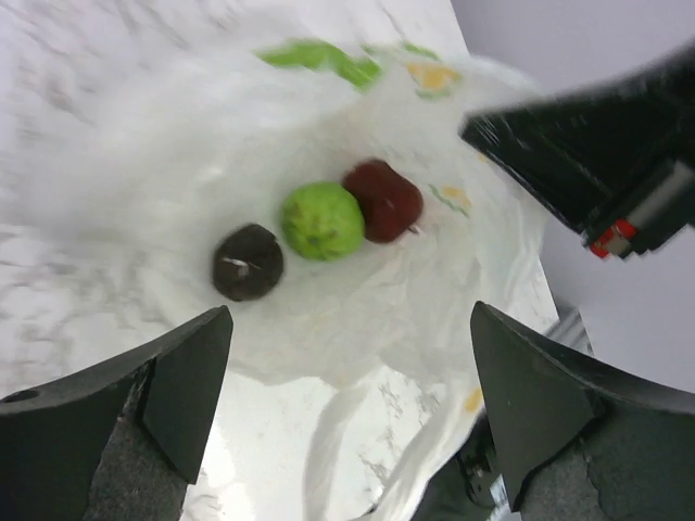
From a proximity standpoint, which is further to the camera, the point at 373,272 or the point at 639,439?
the point at 373,272

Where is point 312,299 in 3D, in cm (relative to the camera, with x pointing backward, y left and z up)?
(-41.4, 4.0, -3.6)

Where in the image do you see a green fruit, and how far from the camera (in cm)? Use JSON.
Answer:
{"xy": [323, 220], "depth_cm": 36.5}

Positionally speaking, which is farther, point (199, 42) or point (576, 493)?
point (199, 42)

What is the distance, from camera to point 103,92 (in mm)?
327

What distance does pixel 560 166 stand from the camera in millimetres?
197

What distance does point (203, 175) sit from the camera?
368 millimetres

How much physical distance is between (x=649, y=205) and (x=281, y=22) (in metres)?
0.416

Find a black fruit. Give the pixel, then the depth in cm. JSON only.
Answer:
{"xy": [248, 262], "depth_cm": 32.9}

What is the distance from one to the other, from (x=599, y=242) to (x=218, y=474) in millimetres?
314

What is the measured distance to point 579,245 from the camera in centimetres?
72.1

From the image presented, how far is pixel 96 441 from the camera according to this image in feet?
0.234

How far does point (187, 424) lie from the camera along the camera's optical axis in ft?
0.360

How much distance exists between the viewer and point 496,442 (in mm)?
123

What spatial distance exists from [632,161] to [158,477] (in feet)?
0.667

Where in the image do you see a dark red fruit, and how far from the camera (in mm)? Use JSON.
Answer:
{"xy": [382, 200], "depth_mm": 402}

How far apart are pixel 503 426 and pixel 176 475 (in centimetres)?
8.6

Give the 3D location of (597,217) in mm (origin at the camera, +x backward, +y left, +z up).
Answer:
(-189, -109, 20)

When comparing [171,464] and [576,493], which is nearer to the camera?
[576,493]

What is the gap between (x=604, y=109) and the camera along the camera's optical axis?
0.587 ft
